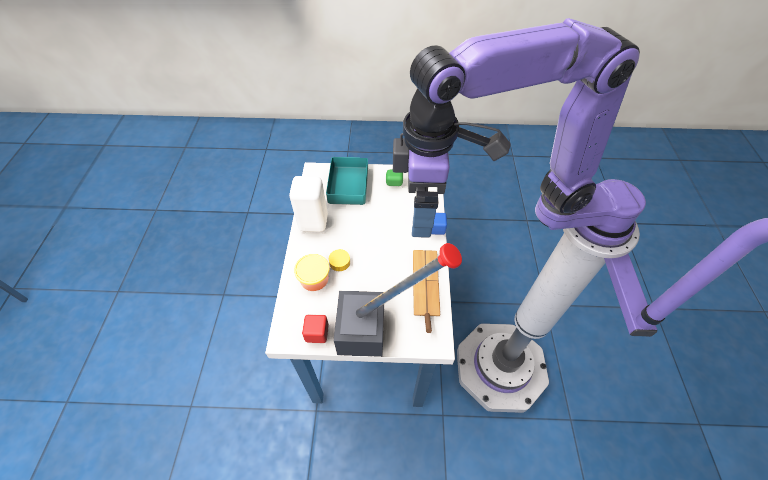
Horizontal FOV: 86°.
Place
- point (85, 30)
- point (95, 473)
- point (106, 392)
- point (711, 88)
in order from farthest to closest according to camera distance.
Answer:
point (711, 88)
point (85, 30)
point (106, 392)
point (95, 473)

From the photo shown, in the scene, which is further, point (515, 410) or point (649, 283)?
point (649, 283)

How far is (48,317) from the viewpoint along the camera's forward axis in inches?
72.99

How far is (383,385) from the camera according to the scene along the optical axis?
1.685 metres

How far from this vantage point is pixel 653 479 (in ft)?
4.898

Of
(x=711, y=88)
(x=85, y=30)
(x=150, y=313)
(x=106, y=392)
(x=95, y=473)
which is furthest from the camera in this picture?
(x=711, y=88)

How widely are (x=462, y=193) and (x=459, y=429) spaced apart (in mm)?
1235

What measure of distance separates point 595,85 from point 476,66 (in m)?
0.214

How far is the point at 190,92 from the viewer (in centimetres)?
254.6

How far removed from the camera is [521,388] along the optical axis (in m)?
1.613

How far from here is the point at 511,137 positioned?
2.585m

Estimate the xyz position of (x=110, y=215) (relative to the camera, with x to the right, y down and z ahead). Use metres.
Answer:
(-1.466, -0.131, 2.201)

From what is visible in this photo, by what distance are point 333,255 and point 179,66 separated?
189.5cm

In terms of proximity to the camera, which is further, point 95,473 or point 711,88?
point 711,88

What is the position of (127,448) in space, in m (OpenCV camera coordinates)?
(-0.965, 0.784, 1.544)

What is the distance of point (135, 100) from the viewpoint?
102.63 inches

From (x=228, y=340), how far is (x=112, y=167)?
140.4cm

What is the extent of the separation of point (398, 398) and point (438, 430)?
0.193 metres

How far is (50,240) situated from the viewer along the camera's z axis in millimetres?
2103

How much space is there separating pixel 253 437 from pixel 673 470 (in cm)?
156.7

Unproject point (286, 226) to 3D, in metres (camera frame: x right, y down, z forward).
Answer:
(-0.514, -0.071, 2.163)

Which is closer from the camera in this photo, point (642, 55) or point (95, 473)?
point (95, 473)

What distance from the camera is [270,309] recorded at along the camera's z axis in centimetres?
188.2
